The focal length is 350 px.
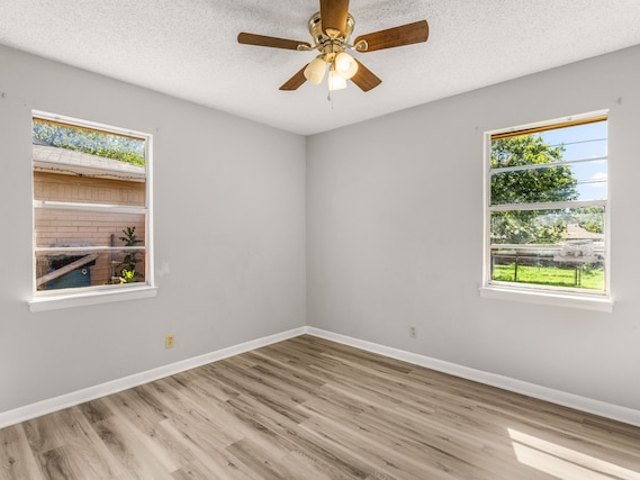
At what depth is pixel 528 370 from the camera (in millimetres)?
2977

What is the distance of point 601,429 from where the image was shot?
2.44 meters

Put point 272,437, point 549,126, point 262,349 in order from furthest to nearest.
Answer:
point 262,349
point 549,126
point 272,437

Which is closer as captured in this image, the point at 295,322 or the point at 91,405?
the point at 91,405

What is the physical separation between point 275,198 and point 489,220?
246 centimetres

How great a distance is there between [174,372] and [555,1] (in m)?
4.10

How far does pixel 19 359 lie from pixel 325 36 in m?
3.08

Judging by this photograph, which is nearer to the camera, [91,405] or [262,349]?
[91,405]

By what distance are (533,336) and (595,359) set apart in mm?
418

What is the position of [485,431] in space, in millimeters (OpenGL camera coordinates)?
(1150, -1332, -2430)

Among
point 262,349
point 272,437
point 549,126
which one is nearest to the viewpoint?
point 272,437

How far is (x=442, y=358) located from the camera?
349 cm

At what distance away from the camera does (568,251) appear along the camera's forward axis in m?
2.86

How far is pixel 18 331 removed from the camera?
252 centimetres

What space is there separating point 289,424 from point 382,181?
104 inches

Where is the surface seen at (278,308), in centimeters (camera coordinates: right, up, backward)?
(-54, -88, -443)

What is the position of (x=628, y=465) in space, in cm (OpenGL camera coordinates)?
(182, -134, -208)

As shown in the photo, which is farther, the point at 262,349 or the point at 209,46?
the point at 262,349

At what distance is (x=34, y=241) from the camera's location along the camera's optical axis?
2.65 m

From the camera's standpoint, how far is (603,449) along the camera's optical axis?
2233 mm

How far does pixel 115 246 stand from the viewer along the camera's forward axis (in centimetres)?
311

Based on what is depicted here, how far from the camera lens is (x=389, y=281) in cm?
391

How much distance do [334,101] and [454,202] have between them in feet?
5.11
